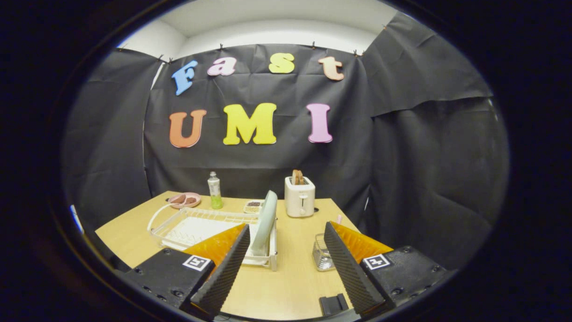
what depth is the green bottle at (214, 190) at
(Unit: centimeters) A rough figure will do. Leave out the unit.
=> 68
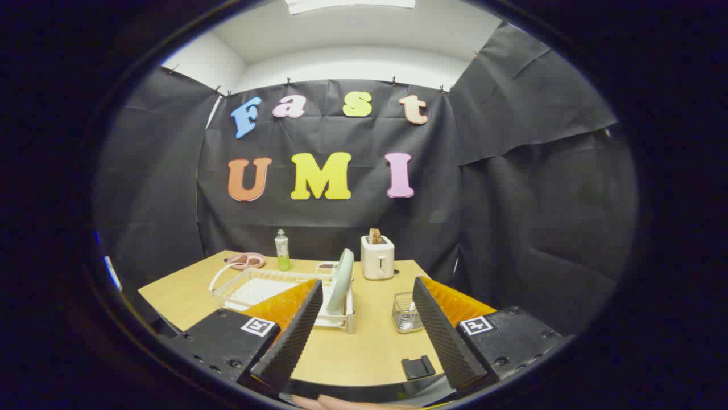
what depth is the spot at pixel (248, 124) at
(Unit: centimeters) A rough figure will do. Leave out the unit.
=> 90
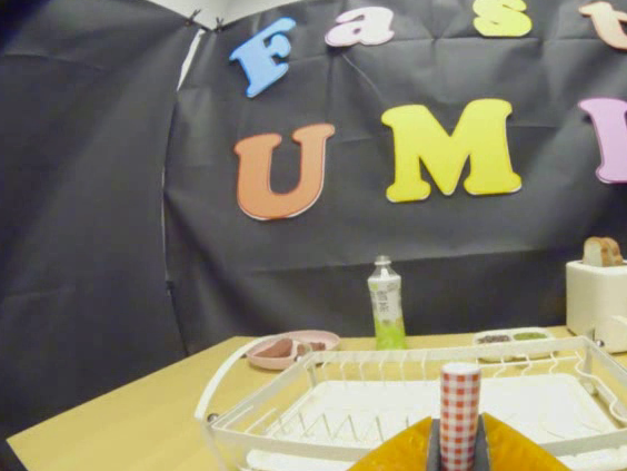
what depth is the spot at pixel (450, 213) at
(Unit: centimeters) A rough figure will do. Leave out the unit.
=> 83
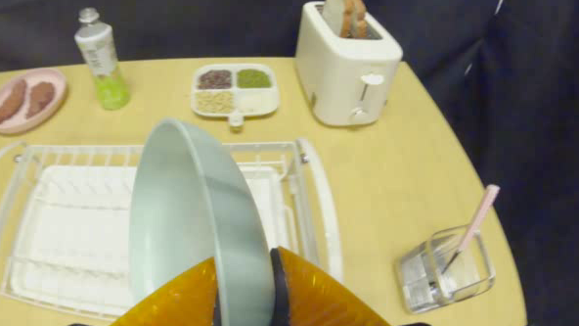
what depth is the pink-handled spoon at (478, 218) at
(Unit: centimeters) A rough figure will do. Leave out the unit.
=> 30
